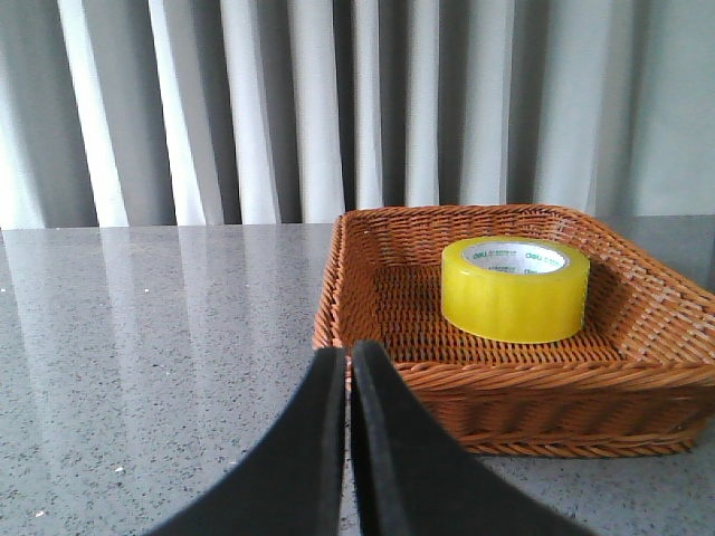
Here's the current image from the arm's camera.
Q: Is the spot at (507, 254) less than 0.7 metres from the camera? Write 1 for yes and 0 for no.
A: 1
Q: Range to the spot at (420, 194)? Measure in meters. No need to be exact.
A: 0.78 metres
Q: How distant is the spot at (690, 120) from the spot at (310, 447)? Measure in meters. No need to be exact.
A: 0.83 metres
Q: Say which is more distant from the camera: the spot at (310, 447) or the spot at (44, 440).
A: The spot at (44, 440)
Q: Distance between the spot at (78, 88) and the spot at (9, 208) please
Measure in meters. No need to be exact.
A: 0.21 metres
